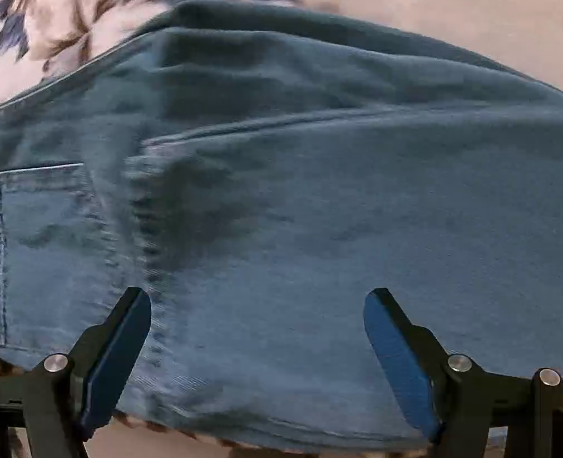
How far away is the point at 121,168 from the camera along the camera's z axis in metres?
0.181

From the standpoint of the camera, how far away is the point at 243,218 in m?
0.175

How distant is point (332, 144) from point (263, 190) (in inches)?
1.65

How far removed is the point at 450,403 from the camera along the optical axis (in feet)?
0.207

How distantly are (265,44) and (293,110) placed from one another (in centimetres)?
4.0

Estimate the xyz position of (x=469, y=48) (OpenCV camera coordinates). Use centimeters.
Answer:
(11.4, -10.3, 16.0)

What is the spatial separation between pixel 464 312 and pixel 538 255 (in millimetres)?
56

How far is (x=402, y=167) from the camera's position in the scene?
0.161 meters

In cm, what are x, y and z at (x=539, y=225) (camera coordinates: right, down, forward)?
(14.7, 0.2, 15.3)

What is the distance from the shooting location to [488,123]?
14.9 cm

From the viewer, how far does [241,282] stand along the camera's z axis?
0.582 feet

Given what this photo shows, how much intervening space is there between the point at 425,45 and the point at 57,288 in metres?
0.283

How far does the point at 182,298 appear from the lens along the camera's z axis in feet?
0.600

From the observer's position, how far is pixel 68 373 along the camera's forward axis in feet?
0.212

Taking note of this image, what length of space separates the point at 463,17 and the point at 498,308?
0.556ft

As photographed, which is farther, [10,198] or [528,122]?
[10,198]

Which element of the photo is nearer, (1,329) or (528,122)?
(528,122)

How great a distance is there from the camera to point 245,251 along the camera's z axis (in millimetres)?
176

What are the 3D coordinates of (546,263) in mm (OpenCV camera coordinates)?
(154, 23, 154)

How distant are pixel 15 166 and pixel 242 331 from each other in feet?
0.663
